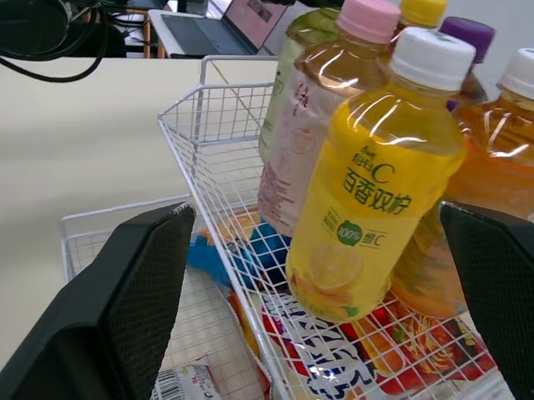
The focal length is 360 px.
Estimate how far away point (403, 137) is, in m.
0.15
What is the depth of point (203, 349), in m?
0.33
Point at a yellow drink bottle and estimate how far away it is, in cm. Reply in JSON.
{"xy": [392, 152], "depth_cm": 15.3}
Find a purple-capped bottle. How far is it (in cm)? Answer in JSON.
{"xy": [472, 31], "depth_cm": 21.1}
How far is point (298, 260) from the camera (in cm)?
22.8
